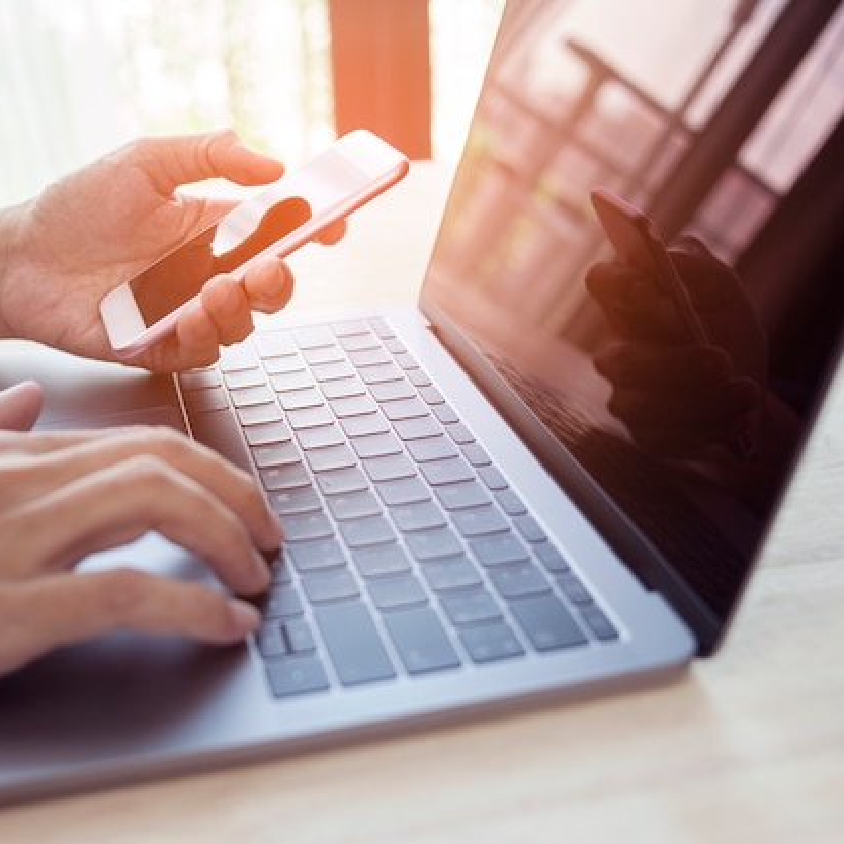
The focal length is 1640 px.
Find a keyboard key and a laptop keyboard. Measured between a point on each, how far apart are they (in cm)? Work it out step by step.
Keyboard key: at (353, 644), depth ≈ 68.6 cm
Laptop keyboard: at (379, 517), depth ≈ 76.8 cm
Gap across the image ≈ 5.0 cm
Depth gap = 76.8 − 68.6 = 8.2 cm
Total distance = √(gap across the image² + depth gap²) = √(5.0² + 8.2²) = 9.6 cm
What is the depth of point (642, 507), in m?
0.734
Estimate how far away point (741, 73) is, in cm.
72.8
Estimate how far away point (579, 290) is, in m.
0.810
